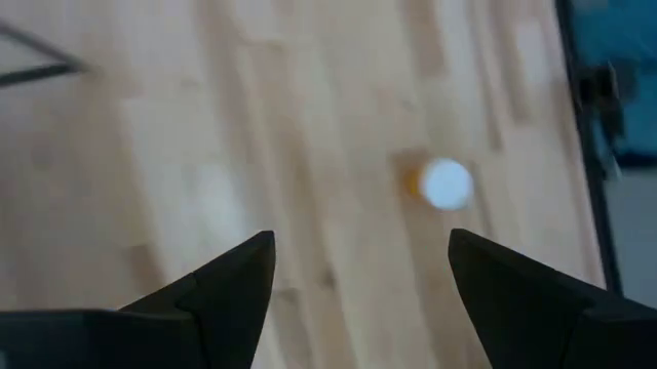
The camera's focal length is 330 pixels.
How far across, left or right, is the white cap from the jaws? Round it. right 4 inches
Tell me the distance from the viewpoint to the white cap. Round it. 12 inches
